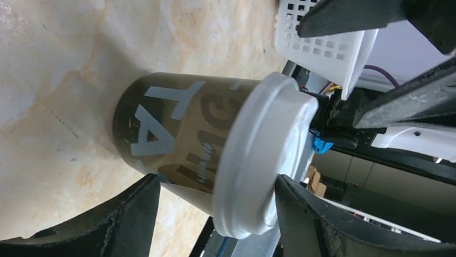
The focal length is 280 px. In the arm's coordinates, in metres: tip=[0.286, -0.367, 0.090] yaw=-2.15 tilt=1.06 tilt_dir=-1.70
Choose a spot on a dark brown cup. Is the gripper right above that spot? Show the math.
Dark brown cup: at (164, 129)
Where the gripper would land: (120, 147)
Offset right in the picture ~ -0.009 m (measured in the arm's xy plane; from this camera angle, the point appears right of the landing spot)
Offset up in the picture ~ 0.027 m
Picture right, in the arm's axes = (cos(yaw), sin(yaw)) = (cos(-2.15), sin(-2.15)) = (-0.547, -0.837)
Picture up, in the arm's axes = (-sin(yaw), cos(yaw)) = (0.837, -0.547)
Move = offset right * picture right + offset up * picture up = -0.009 * (-0.547, -0.837) + 0.027 * (0.837, -0.547) = (0.028, -0.007) m
New position = tip + move = (0.286, -0.367) + (0.028, -0.007) = (0.314, -0.374) m
Distance to move = sqrt(0.028**2 + (-0.007)**2) = 0.029 m
Lined up (within 0.02 m)? 0.029 >= 0.02, so no
